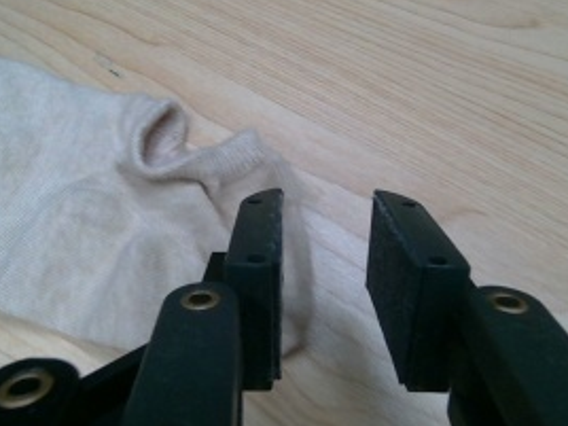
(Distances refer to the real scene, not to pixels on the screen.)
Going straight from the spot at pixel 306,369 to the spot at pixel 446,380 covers five centimetres.
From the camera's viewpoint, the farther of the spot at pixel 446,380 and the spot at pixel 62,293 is the spot at pixel 62,293.
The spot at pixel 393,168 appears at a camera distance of fifteen centimetres.
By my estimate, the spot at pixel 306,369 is twelve centimetres from the camera.
